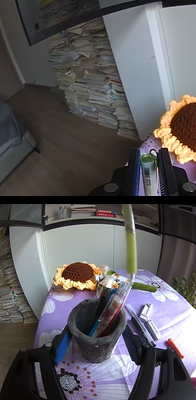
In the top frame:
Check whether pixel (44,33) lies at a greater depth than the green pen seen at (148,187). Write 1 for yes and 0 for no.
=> 1
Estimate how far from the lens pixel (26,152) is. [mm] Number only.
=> 1376
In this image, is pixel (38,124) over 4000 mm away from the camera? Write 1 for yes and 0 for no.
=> 0
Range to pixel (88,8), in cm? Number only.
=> 42.1
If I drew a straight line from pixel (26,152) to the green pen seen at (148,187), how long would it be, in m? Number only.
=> 1.477
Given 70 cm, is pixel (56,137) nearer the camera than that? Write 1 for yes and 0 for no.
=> 0
